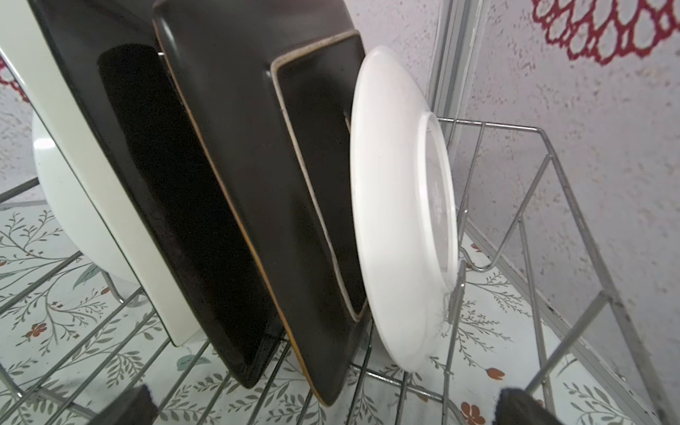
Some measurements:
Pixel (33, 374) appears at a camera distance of 0.238 m.
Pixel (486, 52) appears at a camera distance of 0.443 m.
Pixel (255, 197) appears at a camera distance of 0.143 m.
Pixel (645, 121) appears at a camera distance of 0.282 m.
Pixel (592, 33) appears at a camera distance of 0.314 m.
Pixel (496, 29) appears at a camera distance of 0.425 m.
